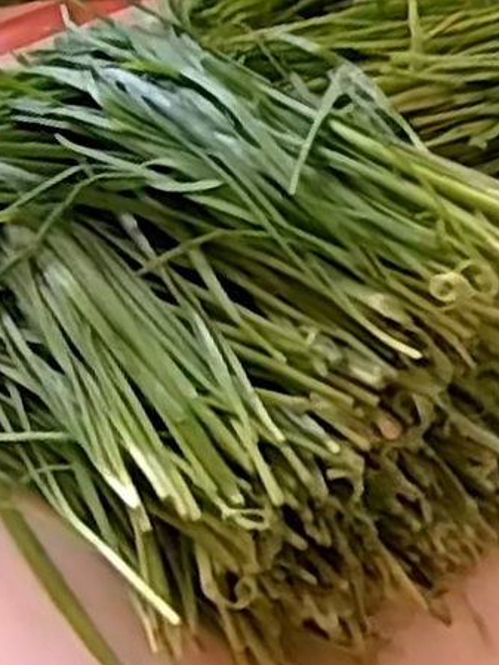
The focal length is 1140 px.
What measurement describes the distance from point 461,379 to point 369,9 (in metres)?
0.220

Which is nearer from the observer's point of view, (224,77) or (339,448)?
(339,448)

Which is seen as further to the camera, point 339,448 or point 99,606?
point 99,606

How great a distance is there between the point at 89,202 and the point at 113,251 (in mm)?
23

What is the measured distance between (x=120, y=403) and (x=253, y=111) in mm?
117

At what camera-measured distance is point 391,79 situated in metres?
0.468

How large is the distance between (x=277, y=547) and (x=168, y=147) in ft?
0.490

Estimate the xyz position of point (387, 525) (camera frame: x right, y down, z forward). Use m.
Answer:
(0.044, 0.060, 0.378)

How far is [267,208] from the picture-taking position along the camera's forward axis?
1.237ft

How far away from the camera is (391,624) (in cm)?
38.9

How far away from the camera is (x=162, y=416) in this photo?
0.372 m

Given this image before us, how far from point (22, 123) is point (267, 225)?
0.459ft

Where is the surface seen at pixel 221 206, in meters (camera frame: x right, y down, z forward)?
(-0.010, -0.043, 0.389)

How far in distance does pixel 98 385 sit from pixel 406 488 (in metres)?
0.106

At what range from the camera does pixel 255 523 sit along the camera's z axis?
0.346 m

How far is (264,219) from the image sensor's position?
37.6 cm

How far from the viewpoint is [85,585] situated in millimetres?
400

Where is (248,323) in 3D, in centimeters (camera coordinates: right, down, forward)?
(-0.1, -0.3, 38.4)

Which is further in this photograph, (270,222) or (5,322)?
(5,322)

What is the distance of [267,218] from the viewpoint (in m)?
0.375

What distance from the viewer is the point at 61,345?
0.408 m
